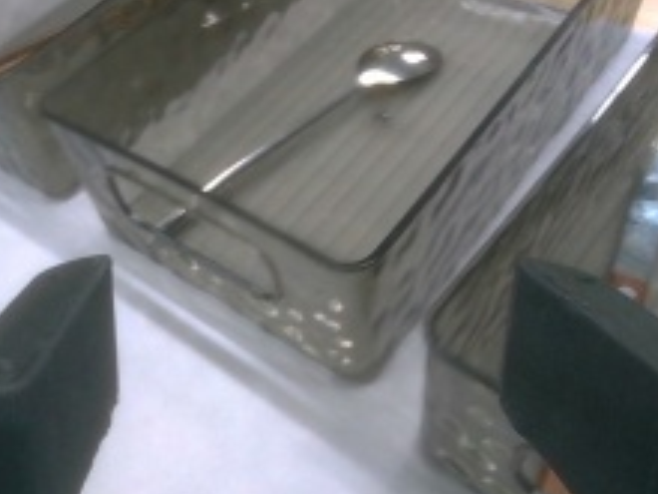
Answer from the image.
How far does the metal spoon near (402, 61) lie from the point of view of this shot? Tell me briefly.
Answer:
35.7 cm from the camera.
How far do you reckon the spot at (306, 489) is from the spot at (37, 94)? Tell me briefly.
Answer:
About 20.0 cm, straight-line.
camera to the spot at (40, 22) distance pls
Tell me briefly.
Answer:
41.6 cm from the camera.
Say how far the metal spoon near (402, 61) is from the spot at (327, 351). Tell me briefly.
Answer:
Best guess: 18.7 cm.
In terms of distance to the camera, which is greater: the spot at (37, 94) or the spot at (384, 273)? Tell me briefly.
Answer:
The spot at (37, 94), it's more distant.
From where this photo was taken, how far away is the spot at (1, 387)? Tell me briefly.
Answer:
Depth: 6.0 cm.
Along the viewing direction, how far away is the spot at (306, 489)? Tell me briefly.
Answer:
About 22.5 cm from the camera.
